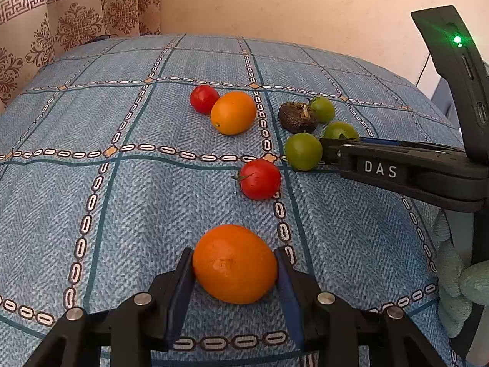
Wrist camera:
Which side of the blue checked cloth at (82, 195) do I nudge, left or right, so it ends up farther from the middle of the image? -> right
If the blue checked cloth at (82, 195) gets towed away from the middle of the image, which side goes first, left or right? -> left
